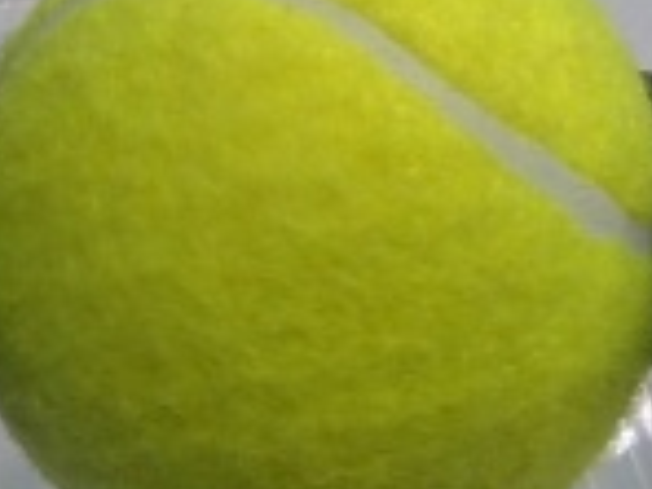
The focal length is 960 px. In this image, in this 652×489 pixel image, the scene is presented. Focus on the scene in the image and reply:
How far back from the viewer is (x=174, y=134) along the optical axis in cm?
7.9

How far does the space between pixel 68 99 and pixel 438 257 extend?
0.035m

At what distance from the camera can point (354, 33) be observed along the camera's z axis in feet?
0.257

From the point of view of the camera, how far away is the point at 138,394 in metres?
0.083

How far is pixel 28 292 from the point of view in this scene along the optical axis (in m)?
0.086

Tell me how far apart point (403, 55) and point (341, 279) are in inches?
0.75

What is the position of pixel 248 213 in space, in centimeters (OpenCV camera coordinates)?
(-0.6, -0.3, 7.8)

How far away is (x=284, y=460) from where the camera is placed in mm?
83

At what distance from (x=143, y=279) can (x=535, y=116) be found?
36mm

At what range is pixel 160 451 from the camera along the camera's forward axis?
0.277 ft

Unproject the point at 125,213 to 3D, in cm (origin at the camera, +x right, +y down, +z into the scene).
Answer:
(-1.7, -0.3, 8.0)

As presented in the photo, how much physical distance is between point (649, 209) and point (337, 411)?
3.5cm

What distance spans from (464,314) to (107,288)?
0.030 meters

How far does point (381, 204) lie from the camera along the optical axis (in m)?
0.078

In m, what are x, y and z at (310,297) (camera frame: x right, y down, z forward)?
(-0.001, 0.004, 0.079)

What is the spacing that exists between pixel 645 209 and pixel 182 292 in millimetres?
43

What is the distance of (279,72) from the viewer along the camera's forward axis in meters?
0.077

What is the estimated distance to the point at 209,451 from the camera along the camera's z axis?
0.083 metres
